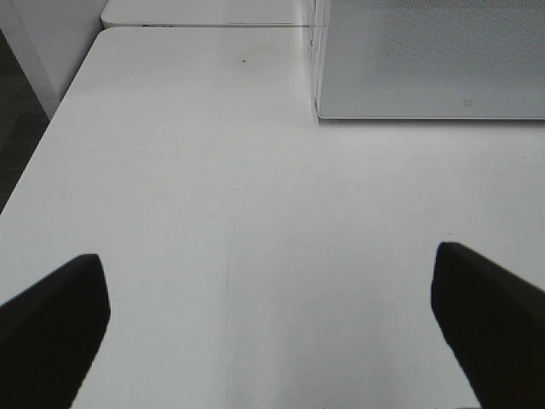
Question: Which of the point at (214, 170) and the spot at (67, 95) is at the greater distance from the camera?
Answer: The spot at (67, 95) lies farther out.

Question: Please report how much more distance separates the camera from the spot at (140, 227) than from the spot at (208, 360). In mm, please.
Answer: My estimate is 92 millimeters.

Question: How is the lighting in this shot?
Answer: Soft and fairly even

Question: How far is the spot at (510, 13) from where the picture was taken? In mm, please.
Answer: Roughly 428 millimeters from the viewpoint.

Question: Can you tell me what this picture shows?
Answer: A mostly bare, pale flat surface with a grey box-like object with a finely dotted face at the top right, and two dark gripper fingers reaching in from the lower corners.

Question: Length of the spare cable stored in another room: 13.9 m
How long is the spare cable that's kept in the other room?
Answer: The spare cable is 13.9 m long.

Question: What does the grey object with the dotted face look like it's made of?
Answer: Possibly metal or plastic

